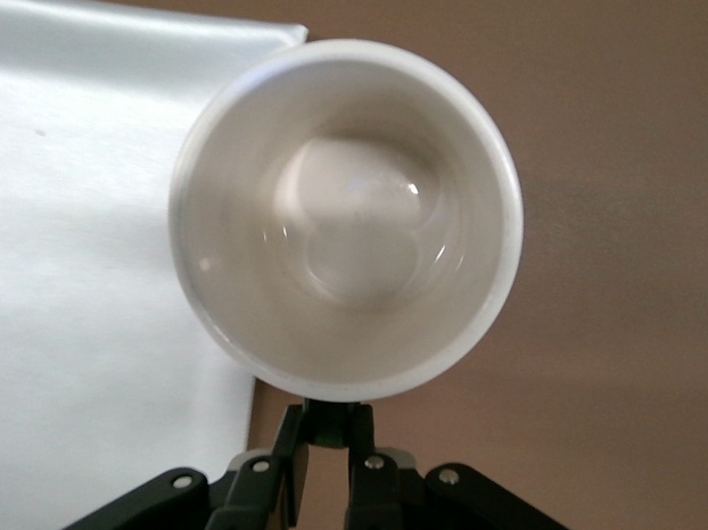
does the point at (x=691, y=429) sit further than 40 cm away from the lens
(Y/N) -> N
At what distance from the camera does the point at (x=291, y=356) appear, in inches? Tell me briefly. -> The point at (x=291, y=356) sits 5.3 in from the camera.
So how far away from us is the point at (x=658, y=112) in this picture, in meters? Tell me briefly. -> The distance from the camera to the point at (x=658, y=112) is 0.234 m.
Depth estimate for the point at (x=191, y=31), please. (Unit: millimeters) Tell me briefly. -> Seen from the camera, the point at (x=191, y=31) lies at a depth of 243 mm.
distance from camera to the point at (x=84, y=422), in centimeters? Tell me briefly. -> Measured from the camera, the point at (x=84, y=422) is 26.4 cm away.
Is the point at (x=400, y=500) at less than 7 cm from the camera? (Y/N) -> N
